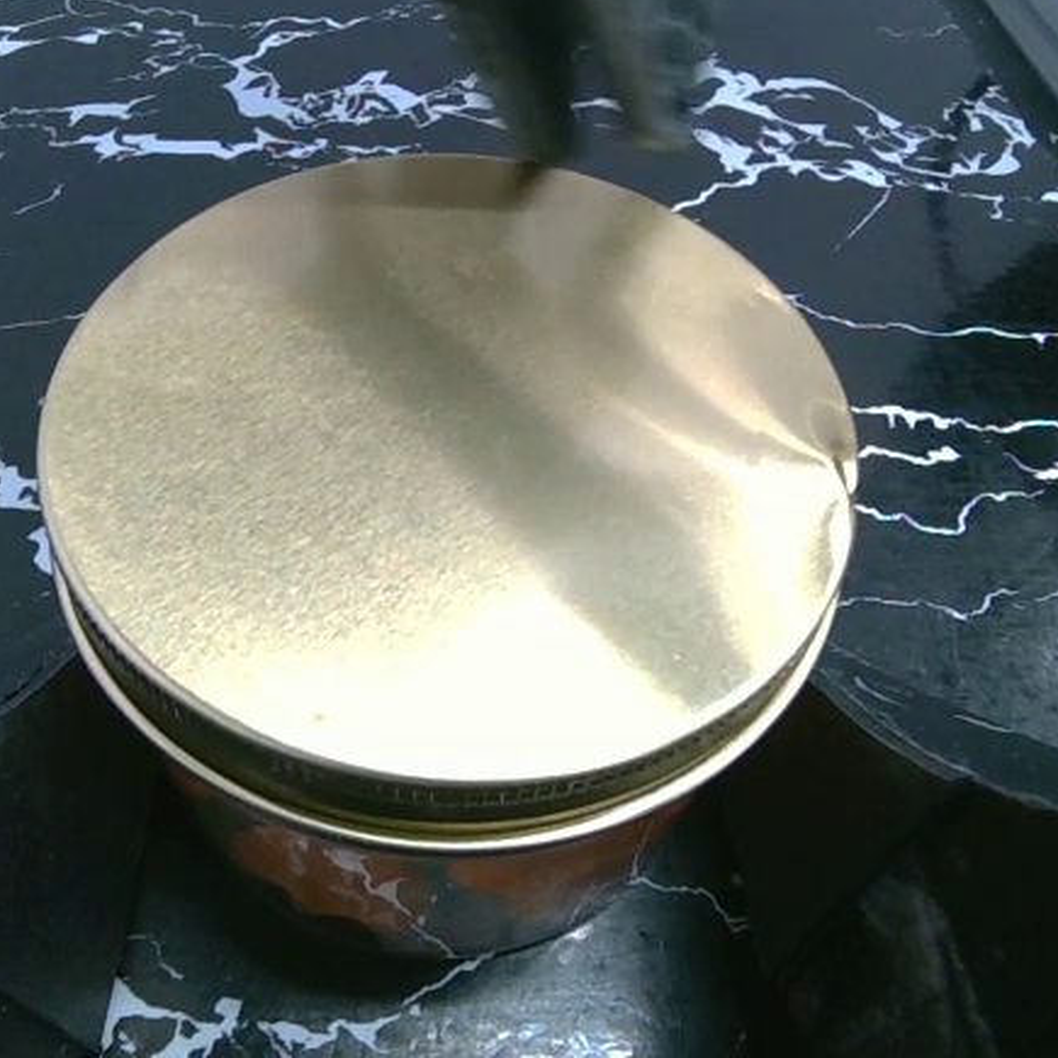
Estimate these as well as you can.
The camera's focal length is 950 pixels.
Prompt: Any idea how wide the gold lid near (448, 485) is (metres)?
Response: approx. 0.077 m

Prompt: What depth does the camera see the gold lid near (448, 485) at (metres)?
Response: approx. 0.088 m

